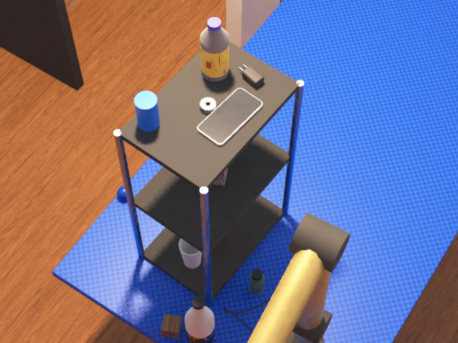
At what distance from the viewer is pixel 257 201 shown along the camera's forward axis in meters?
2.525

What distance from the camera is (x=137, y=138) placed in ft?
6.233

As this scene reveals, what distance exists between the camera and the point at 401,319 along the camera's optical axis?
2.349 m

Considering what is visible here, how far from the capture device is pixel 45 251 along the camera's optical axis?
3.161 m

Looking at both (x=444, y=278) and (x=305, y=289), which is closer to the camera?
(x=305, y=289)

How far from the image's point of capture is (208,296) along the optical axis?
2.297 m

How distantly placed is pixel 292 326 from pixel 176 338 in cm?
75.1

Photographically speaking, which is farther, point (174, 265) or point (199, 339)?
point (174, 265)

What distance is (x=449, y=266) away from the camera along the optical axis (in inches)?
123.36

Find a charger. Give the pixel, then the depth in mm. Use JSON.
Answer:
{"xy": [252, 76], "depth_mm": 1964}

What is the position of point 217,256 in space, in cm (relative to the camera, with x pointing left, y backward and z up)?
(3.2, -243.0, -24.5)

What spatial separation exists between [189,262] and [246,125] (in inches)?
23.39

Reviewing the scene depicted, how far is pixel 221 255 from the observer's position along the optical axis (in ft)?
7.980

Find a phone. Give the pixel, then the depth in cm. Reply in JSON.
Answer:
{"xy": [230, 116], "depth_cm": 192.1}

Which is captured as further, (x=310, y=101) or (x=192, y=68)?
(x=310, y=101)

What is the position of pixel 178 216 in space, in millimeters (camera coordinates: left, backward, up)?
(128, -2147, -115)

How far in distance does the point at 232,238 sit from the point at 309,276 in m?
0.833

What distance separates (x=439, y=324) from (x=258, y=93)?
4.741 feet

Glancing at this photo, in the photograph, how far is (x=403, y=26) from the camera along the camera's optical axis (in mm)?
2910
